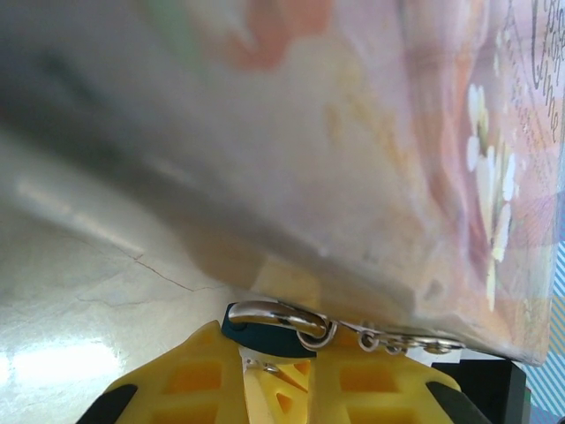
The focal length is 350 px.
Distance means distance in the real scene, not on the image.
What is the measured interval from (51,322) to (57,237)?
1.09 inches

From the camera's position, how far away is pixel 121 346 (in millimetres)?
126

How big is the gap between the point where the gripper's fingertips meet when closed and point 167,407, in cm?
4.0

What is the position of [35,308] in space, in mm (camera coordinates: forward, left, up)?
(104, 73, -29)

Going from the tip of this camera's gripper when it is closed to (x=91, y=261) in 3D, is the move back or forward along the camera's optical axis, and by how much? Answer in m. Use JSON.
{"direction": "forward", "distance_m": 0.021}

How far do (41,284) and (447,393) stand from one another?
11.1 centimetres

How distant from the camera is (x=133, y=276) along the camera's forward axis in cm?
12.5

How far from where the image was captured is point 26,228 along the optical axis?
0.098m

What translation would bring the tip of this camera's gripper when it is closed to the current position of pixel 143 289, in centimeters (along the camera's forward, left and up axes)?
(3.6, 5.1, 0.7)

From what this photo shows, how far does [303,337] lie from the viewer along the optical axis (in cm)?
7.9

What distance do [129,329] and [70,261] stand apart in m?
0.035

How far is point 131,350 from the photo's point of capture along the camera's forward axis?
0.129m

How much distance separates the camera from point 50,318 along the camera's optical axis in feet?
0.353

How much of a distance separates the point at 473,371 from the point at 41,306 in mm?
163

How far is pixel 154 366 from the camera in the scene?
0.225ft

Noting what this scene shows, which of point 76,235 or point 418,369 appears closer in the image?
point 418,369

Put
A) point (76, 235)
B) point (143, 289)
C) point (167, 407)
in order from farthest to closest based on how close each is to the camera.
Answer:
point (143, 289) → point (76, 235) → point (167, 407)

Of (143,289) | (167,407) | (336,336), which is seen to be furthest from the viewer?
(143,289)

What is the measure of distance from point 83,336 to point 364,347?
0.310 feet

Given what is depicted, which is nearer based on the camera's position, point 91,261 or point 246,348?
point 246,348

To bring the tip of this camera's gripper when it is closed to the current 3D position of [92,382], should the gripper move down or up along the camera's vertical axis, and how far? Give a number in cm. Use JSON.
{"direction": "down", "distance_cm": 2.4}

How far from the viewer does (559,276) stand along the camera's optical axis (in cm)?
55.6

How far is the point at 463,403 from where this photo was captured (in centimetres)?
5.7

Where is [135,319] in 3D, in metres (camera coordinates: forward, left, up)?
(0.129, 0.053, -0.040)

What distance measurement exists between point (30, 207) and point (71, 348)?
49 millimetres

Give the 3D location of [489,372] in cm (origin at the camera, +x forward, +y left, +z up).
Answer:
(13.8, -8.6, -6.4)
